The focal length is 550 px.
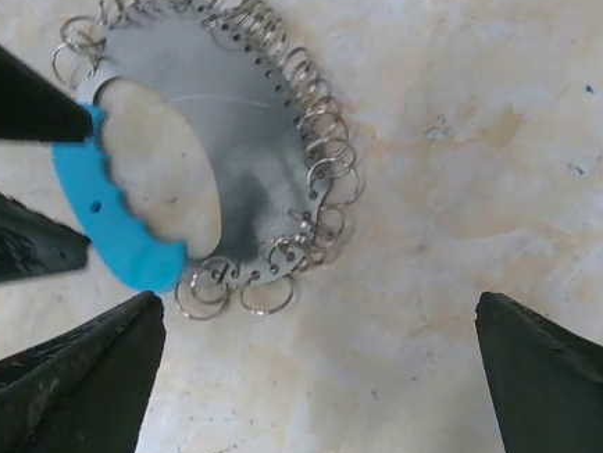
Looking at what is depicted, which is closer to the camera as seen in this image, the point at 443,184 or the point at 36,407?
the point at 36,407

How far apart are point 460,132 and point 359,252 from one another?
0.07m

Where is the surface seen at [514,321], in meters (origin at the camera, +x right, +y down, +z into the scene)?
(0.047, 0.021, 0.117)

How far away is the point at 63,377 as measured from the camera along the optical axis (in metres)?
0.09

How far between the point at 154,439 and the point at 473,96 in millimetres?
203

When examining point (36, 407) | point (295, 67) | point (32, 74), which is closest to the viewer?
point (36, 407)

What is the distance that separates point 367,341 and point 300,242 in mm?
51

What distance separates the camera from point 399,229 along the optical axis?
22.5 centimetres

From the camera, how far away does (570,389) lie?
0.09m

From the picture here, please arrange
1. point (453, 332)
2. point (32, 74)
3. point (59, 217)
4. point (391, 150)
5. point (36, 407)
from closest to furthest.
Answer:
point (36, 407)
point (32, 74)
point (453, 332)
point (391, 150)
point (59, 217)

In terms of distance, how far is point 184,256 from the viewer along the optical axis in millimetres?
253

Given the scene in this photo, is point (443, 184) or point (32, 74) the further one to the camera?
point (443, 184)

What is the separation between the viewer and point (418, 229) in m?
0.22

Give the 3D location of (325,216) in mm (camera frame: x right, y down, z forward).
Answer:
(11, -4, 237)

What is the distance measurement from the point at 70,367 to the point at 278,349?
0.14 m

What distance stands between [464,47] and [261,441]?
188 millimetres

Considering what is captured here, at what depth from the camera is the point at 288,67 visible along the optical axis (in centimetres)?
25.9

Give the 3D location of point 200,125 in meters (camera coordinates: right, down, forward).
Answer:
(-0.049, -0.049, 0.268)

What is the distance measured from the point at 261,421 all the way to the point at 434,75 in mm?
165

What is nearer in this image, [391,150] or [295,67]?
[391,150]

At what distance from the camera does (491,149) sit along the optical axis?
8.65 inches

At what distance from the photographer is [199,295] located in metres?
0.25

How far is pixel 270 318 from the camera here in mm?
236
